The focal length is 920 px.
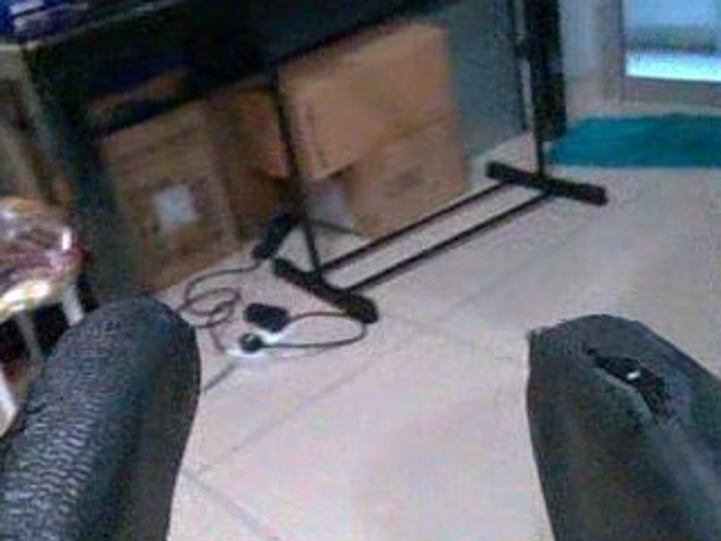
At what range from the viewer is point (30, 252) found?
1.635 meters

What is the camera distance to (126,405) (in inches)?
2.88

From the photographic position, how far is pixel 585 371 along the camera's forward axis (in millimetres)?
87

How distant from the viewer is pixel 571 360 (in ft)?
0.297

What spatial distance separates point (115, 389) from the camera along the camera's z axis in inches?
2.94

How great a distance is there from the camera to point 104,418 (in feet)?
0.232

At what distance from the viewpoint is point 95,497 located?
6.4 cm

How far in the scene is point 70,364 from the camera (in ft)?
0.264
